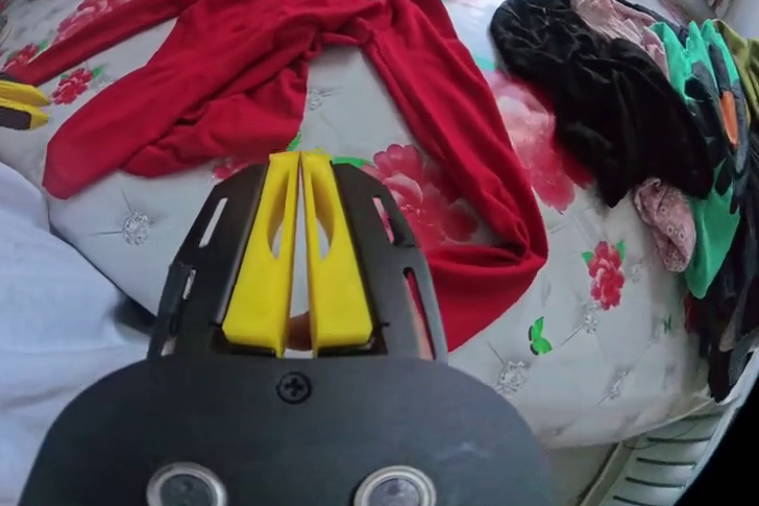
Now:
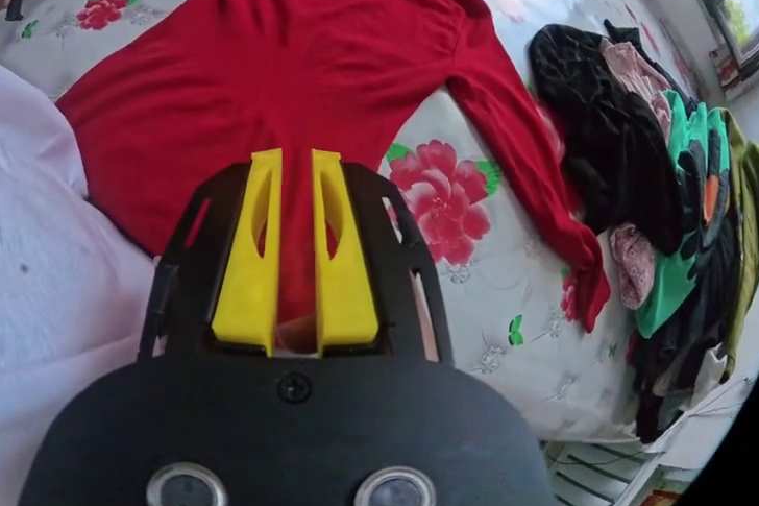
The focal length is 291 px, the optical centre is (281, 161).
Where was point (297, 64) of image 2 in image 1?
[240, 100]
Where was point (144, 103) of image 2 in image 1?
[107, 161]
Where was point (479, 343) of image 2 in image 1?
[491, 362]
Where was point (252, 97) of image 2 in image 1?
[200, 140]
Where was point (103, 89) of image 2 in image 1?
[74, 154]
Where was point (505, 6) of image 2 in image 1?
out of view
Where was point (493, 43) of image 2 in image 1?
[448, 33]
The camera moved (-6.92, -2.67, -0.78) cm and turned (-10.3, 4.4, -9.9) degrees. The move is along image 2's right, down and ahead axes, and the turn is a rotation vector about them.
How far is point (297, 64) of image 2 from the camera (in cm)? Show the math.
Match in image 1: (240, 100)
Lens distortion: small
With the camera's turn undone = (240, 100) rotated by (10.3, -4.4, 9.9) degrees = (231, 33)
Shift in x = 231 - 297 = -66 px
Pixels from centre = 231 - 281 = -50 px
Depth = (focal length * move right - pixels from centre * move ahead) / shift = (291 * (-6.92) - (-50) * (-0.78)) / (-66) = (-2013.72 - 39) / (-66) = -2052.72 / (-66) = 31.1 cm
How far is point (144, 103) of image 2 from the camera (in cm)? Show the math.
Match in image 1: (107, 161)
Lens distortion: too large to triangulate
Depth by eye ≈ 27.9 cm
